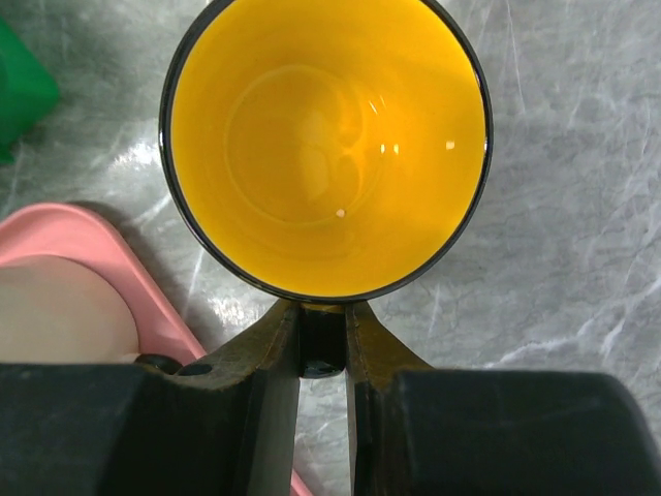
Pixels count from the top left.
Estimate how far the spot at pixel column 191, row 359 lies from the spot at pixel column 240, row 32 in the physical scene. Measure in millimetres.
164 millimetres
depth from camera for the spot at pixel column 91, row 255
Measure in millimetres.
201 millimetres
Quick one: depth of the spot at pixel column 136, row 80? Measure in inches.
7.4 inches
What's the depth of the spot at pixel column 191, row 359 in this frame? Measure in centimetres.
21.2 centimetres
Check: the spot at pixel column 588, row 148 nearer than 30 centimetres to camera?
yes
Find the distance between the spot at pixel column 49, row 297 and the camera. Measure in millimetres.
170 millimetres
